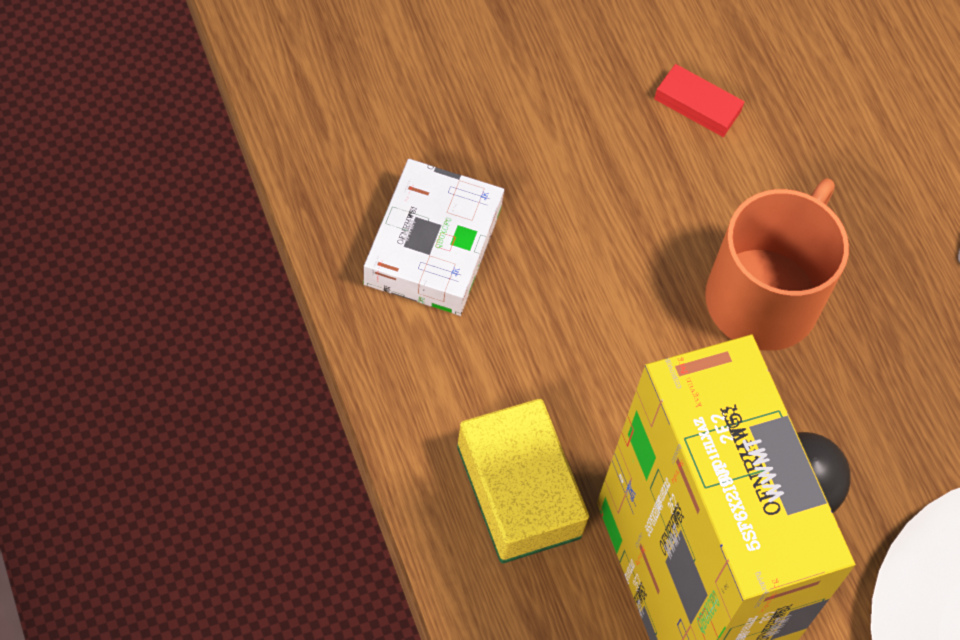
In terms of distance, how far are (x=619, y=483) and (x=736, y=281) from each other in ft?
0.54

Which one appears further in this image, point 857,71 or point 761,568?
point 857,71

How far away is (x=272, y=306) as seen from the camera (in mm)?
2186

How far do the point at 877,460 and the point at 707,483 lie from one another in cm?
27.7

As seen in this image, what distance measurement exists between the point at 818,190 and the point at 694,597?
12.75 inches

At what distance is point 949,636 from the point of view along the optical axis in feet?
3.66

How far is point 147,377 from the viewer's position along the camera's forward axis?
6.992ft

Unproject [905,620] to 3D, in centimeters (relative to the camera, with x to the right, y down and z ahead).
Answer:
(26.3, 18.6, 111.0)

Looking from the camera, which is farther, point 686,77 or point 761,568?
point 686,77

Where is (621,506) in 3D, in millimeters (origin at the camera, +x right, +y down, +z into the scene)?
(86, 113, 1088)

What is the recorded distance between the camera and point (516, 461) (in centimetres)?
111.2

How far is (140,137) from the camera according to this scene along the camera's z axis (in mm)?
2283

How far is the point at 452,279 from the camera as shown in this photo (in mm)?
1180

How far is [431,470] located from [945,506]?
327 mm

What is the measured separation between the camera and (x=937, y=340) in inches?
47.91

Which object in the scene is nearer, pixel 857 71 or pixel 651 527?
pixel 651 527

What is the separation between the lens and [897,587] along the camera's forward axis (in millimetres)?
1115
